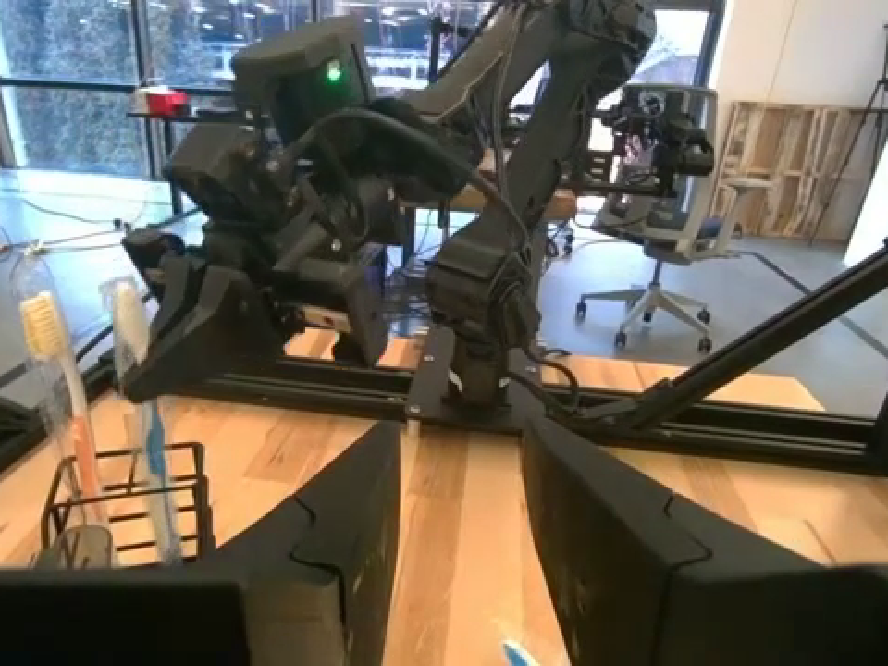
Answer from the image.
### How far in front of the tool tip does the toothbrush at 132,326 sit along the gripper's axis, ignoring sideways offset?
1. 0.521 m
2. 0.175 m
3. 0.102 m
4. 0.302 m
2.

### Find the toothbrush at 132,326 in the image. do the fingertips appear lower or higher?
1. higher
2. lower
2.

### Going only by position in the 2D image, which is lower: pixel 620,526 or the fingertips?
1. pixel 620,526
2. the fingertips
1.

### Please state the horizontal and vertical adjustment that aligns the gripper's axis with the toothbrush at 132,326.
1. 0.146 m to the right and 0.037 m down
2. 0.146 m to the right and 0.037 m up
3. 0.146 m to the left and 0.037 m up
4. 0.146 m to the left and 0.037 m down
4.

